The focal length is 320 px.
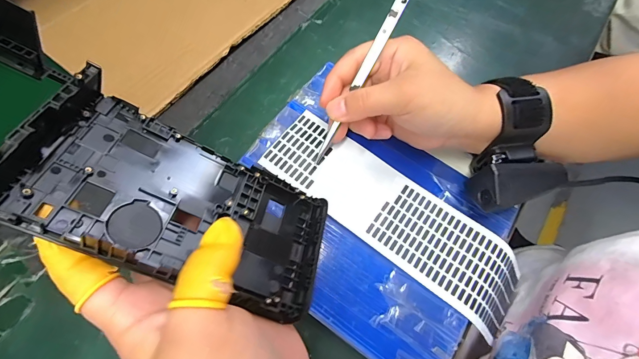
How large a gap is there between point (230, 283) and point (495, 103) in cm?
21.0

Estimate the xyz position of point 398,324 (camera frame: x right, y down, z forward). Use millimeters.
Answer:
(54, 100, 225)

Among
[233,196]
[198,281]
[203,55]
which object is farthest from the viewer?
[203,55]

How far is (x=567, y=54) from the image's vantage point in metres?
0.35

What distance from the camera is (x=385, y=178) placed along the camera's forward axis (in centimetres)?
26.3

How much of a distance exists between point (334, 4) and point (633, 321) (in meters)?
0.35

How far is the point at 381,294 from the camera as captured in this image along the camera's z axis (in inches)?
9.11

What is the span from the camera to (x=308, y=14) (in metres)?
0.34

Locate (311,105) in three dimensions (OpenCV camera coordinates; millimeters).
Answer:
(-7, -65, 284)

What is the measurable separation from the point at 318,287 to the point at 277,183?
0.279 ft

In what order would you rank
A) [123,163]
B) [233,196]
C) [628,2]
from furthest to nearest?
[628,2], [233,196], [123,163]

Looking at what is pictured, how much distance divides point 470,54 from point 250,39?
22.6cm

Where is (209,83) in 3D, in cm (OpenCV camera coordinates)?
(-10.2, -8.9, 29.4)

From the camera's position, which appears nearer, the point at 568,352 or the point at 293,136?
the point at 568,352

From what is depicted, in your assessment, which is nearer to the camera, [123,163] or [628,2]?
[123,163]

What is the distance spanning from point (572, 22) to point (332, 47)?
0.28 meters

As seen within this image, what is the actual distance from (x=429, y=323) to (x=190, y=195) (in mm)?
181

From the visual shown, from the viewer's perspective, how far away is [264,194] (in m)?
0.19

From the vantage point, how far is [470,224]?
253mm

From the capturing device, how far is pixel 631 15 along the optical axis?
29.01 inches

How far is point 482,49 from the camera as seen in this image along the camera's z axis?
0.34 m

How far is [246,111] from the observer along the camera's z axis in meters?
0.29
